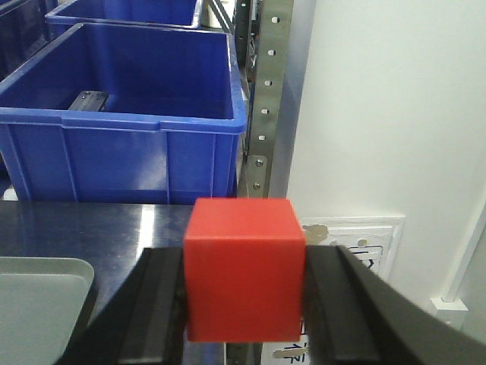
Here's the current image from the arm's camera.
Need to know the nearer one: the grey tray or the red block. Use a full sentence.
Checking the grey tray against the red block, the one with less depth is the red block.
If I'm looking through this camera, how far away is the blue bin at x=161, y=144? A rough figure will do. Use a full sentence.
The distance between the lens and the blue bin at x=161, y=144 is 20 in.
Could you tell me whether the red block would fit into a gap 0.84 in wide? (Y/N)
N.
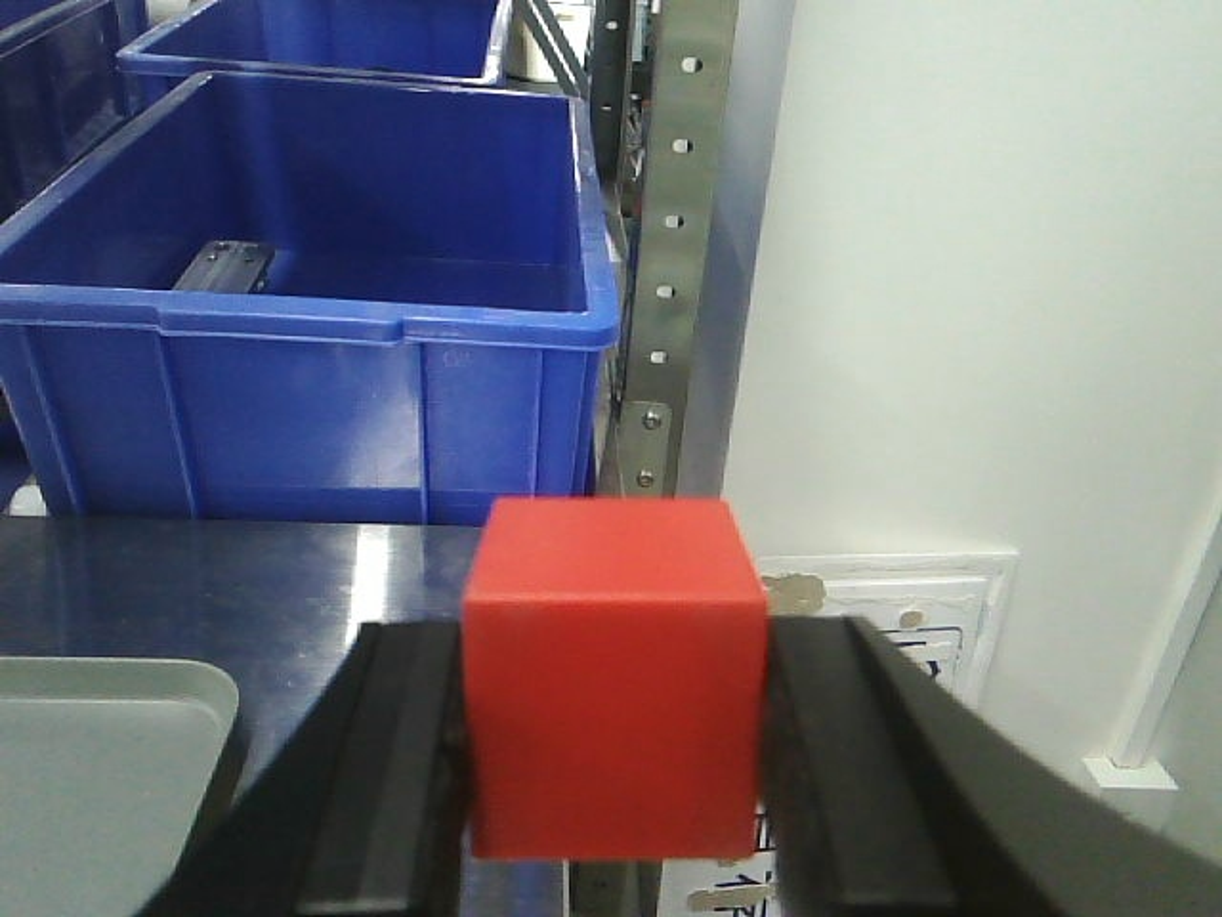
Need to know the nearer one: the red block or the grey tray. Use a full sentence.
Checking the red block against the grey tray, the one with less depth is the red block.
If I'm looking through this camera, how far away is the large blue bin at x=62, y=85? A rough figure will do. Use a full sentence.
The distance between the lens and the large blue bin at x=62, y=85 is 41 in.
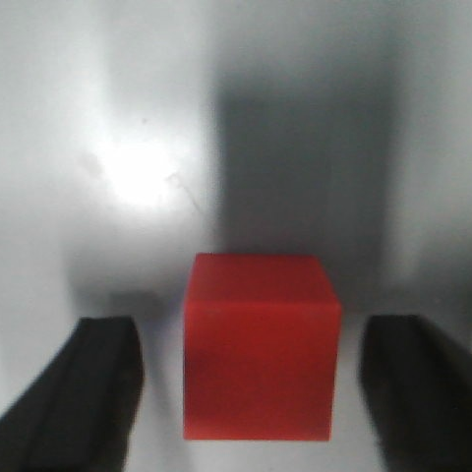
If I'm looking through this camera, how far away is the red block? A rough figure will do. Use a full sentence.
The distance between the lens and the red block is 4 in.
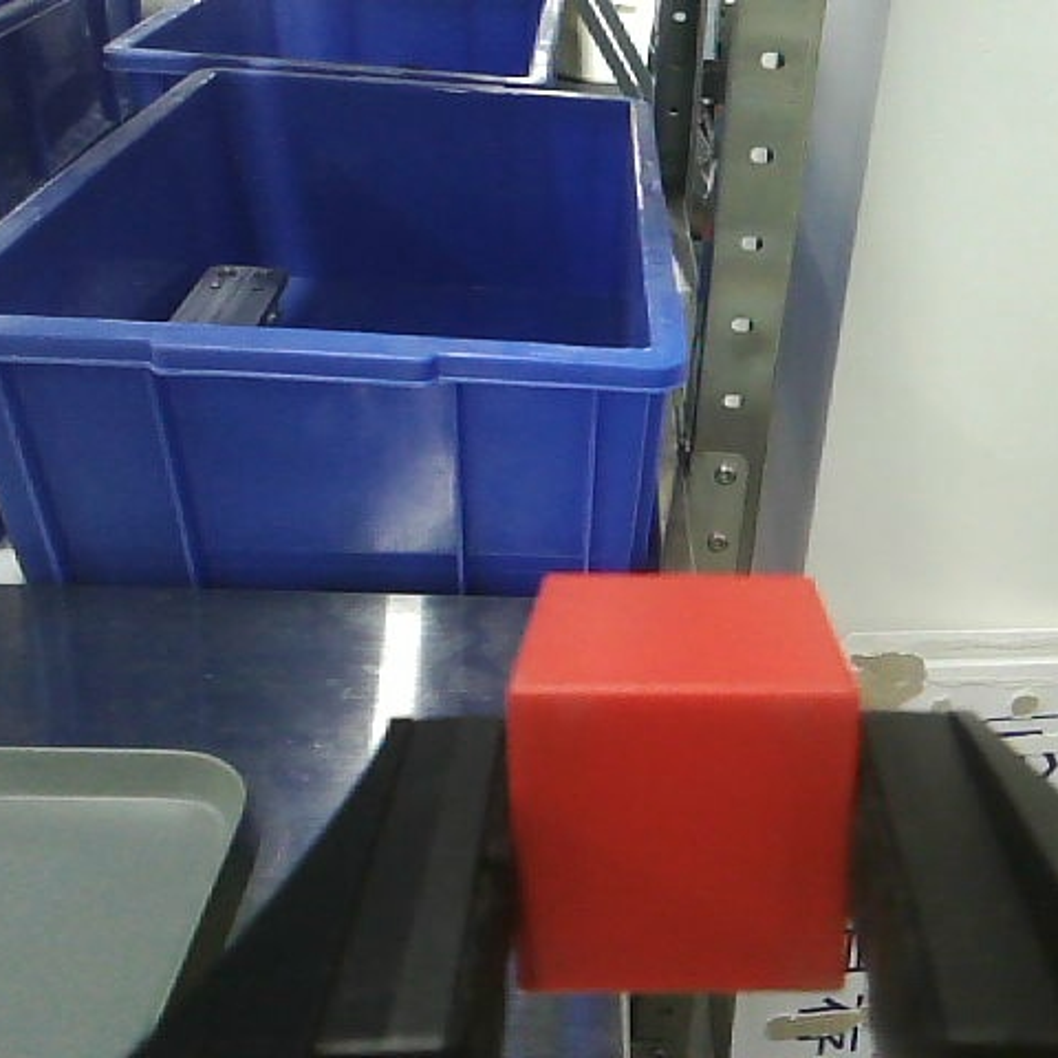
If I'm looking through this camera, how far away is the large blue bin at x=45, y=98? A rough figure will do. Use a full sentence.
The distance between the lens and the large blue bin at x=45, y=98 is 41 in.
